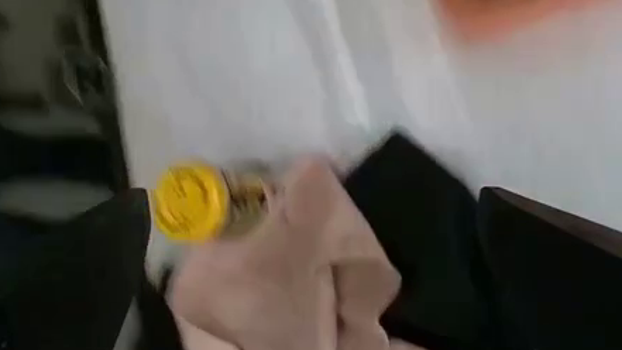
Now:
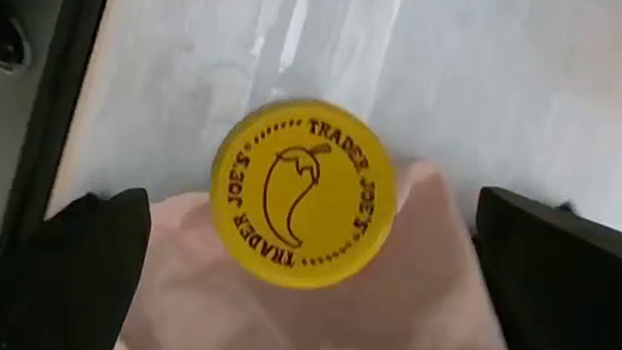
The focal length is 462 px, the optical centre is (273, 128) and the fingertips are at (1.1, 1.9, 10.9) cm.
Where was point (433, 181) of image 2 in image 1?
[313, 168]
